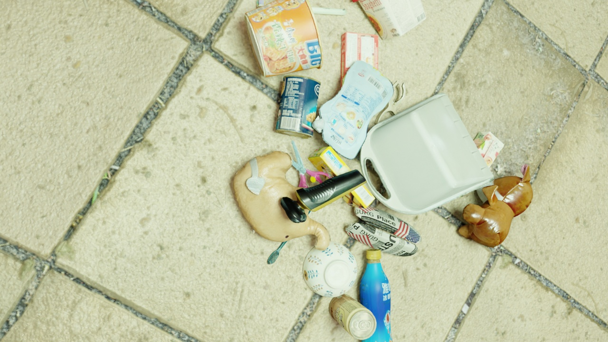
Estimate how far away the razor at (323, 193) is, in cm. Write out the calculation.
Edges: (286, 215), (357, 170)
Physical size across the line of sight ≈ 15.5 cm
Apparent size = √((357 - 286)² + (215 - 170)²) = 84 px
Focal length ≈ 440 px
Depth = focal length · physical size / apparent size = 440 · 15.5 / 84 = 81.2 cm
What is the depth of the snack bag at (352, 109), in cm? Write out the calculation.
Edges: (375, 69), (329, 145)
Physical size across the line of sight ≈ 17.7 cm
Apparent size = √((375 - 329)² + (145 - 69)²) = 89 px
Depth = focal length · physical size / apparent size = 440 · 17.7 / 89 = 87.5 cm
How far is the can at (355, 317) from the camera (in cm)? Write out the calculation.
Edges: (332, 298), (373, 334)
Physical size across the line of sight ≈ 10.7 cm
Apparent size = √((373 - 332)² + (334 - 298)²) = 55 px
Depth = focal length · physical size / apparent size = 440 · 10.7 / 55 = 85.6 cm
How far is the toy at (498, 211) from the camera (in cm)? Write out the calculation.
Edges: (526, 164), (472, 239)
Physical size across the line of sight ≈ 20.5 cm
Apparent size = √((526 - 472)² + (239 - 164)²) = 92 px
Depth = focal length · physical size / apparent size = 440 · 20.5 / 92 = 98.0 cm
